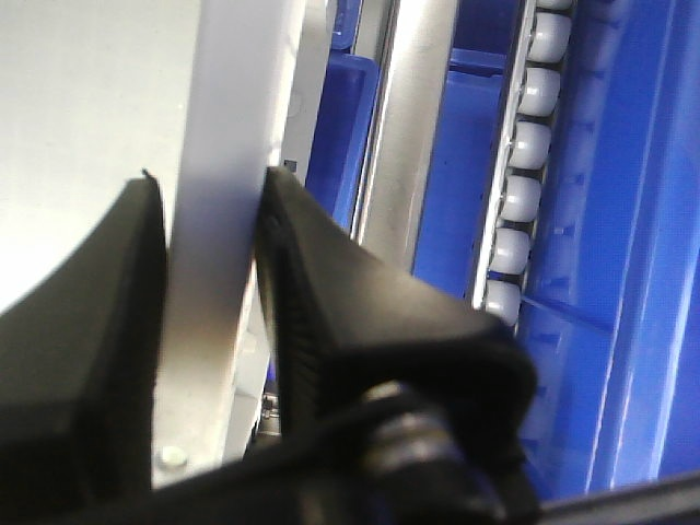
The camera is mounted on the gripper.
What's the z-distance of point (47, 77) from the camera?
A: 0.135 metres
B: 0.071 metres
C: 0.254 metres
C
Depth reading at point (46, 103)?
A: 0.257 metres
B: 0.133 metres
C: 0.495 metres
A
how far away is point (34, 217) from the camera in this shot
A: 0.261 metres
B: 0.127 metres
A
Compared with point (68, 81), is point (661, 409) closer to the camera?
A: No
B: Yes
B
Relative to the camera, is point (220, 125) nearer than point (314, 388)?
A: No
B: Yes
A
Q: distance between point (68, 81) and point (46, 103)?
0.015 metres
